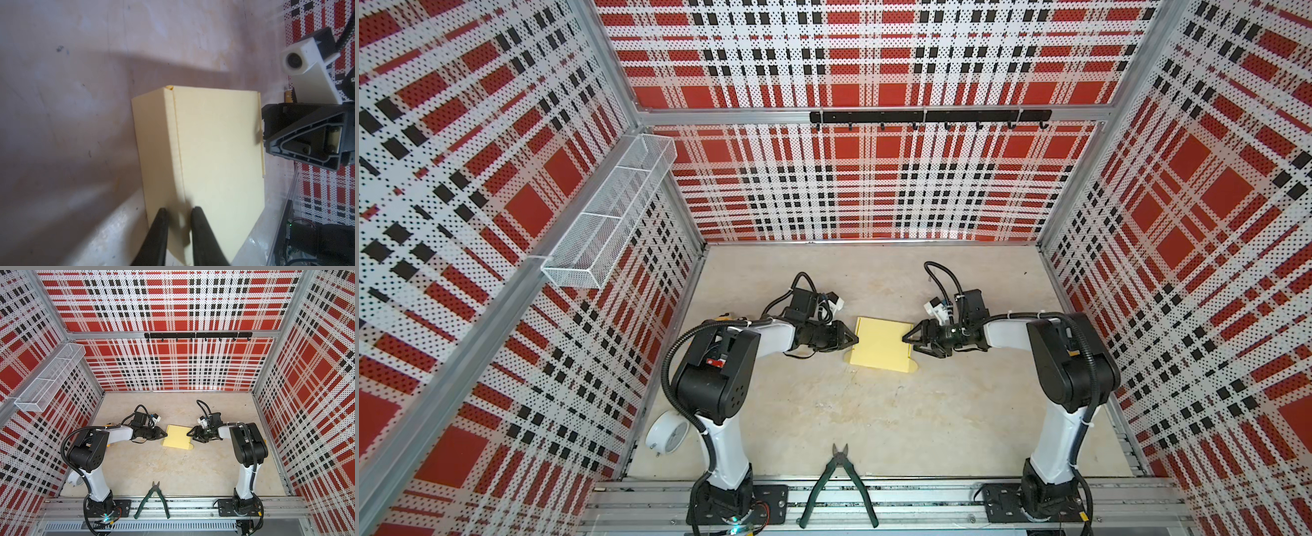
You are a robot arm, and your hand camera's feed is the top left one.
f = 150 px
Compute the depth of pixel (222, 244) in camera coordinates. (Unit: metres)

Approximately 0.124 metres.

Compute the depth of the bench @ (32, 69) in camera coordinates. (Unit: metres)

Approximately 0.074 metres.

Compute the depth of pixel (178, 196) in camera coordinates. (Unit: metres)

Approximately 0.090 metres.

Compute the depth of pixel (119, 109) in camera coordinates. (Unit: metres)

Approximately 0.103 metres.

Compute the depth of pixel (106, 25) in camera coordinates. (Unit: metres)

Approximately 0.096 metres.

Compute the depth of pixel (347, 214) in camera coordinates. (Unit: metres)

Approximately 0.594 metres.

